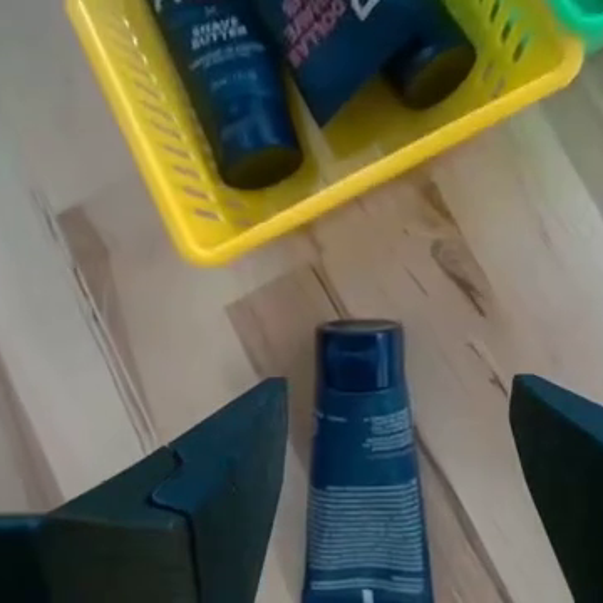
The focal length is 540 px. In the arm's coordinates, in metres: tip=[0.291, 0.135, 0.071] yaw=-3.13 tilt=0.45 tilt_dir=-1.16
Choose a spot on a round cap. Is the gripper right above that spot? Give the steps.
Round cap: pixel (359, 344)
Spot straight below the gripper: (431, 367)
Gap right in the image ≈ -0.020 m
Gap up in the image ≈ 0.008 m
Image right, in the arm's axes = (cos(yaw), sin(yaw)) = (cos(-3.13), sin(-3.13)) = (-1.000, -0.012)
Image up, in the arm's axes = (-sin(yaw), cos(yaw)) = (0.012, -1.000)
Move = gap right × image right + gap up × image up = -0.020 × (-1.000, -0.012) + 0.008 × (0.012, -1.000) = (0.020, -0.008) m
Goal = tip + move = (0.291, 0.135) + (0.020, -0.008) = (0.311, 0.127) m
Distance to move = √(0.020² + (-0.008)²) = 0.022 m
Lined up (within 0.02 m)? 0.022 ≥ 0.02, so no
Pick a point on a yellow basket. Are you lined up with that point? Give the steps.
Yellow basket: pixel (382, 136)
Spot straight below the gripper: (431, 367)
Gap right in the image ≈ -0.015 m
Gap up in the image ≈ 0.079 m
Image right, in the arm's axes = (cos(yaw), sin(yaw)) = (cos(-3.13), sin(-3.13)) = (-1.000, -0.012)
Image up, in the arm's axes = (-sin(yaw), cos(yaw)) = (0.012, -1.000)
Move = gap right × image right + gap up × image up = -0.015 × (-1.000, -0.012) + 0.079 × (0.012, -1.000) = (0.016, -0.079) m
Goal = tip + move = (0.291, 0.135) + (0.016, -0.079) = (0.307, 0.056) m
Distance to move = √(0.016² + (-0.079)²) = 0.081 m
Lined up (within 0.02 m)? 0.081 ≥ 0.02, so no
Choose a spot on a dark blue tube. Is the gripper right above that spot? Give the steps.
Dark blue tube: pixel (367, 543)
Spot straight below the gripper: (431, 367)
Gap right in the image ≈ -0.020 m
Gap up in the image ≈ -0.057 m
Image right, in the arm's axes = (cos(yaw), sin(yaw)) = (cos(-3.13), sin(-3.13)) = (-1.000, -0.012)
Image up, in the arm's axes = (-sin(yaw), cos(yaw)) = (0.012, -1.000)
Move = gap right × image right + gap up × image up = -0.020 × (-1.000, -0.012) + (-0.057) × (0.012, -1.000) = (0.019, 0.057) m
Goal = tip + move = (0.291, 0.135) + (0.019, 0.057) = (0.310, 0.192) m
Distance to move = √(0.019² + 0.057²) = 0.060 m
Lined up (within 0.02 m)? 0.060 ≥ 0.02, so no
